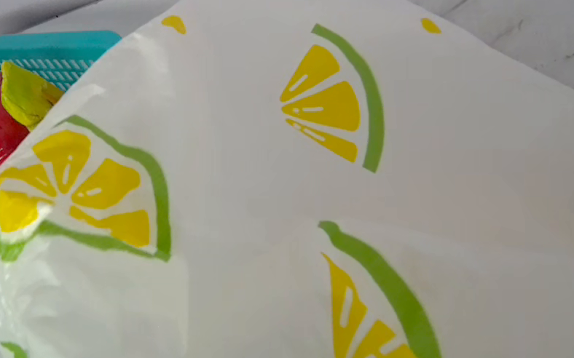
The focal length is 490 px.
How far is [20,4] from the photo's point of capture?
1.792 feet

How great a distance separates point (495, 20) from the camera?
33.7 centimetres

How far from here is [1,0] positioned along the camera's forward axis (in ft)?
1.77

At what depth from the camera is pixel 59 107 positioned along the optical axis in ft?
0.48

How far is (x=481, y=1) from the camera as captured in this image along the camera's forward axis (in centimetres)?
34.5

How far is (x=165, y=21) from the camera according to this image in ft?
0.59

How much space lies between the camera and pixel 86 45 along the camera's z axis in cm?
32.1

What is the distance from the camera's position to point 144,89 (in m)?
0.15

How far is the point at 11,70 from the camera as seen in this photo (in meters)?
0.30
